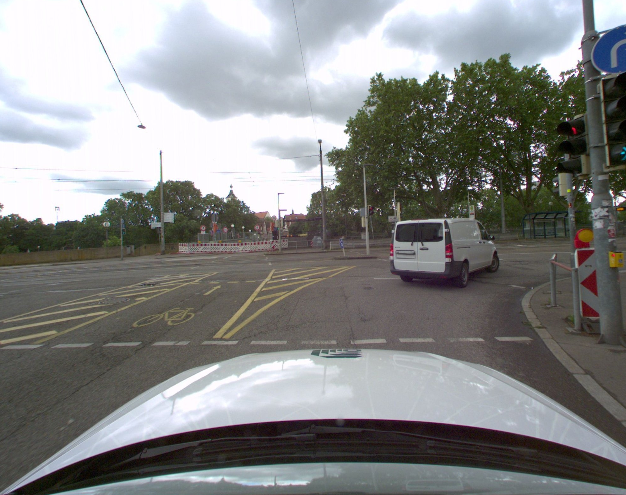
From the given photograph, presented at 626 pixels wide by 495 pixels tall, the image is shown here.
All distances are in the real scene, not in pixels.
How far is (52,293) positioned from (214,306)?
680cm

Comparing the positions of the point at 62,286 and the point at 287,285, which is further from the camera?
the point at 62,286

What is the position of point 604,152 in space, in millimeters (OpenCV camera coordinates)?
(3689, -1182, 3588)

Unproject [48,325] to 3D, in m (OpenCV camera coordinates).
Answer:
(-4.70, 1.36, 5.89)

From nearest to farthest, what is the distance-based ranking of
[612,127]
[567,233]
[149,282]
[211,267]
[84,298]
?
[612,127] → [84,298] → [149,282] → [211,267] → [567,233]

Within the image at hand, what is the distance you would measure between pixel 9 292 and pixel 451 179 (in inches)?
1417

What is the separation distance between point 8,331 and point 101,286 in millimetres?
6301

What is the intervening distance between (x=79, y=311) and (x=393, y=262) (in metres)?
7.42

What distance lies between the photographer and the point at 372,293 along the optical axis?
7.70m

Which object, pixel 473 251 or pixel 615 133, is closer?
pixel 615 133

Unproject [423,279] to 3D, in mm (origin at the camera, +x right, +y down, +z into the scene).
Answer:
(2959, 824, 8046)

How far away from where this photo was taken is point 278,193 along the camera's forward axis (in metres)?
27.0

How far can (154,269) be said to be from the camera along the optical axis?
669 inches

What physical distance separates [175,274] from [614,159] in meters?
14.6

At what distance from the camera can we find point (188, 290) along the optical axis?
910 centimetres

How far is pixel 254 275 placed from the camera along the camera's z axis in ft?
38.7

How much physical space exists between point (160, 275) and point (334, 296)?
9.79m

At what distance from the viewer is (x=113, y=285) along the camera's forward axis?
11514 millimetres

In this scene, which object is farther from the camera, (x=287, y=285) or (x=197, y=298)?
(x=287, y=285)

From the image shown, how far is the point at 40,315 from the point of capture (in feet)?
22.1

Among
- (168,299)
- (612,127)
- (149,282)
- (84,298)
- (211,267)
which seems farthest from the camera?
(211,267)

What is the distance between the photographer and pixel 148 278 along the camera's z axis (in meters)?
13.4

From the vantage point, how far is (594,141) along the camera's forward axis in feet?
12.4
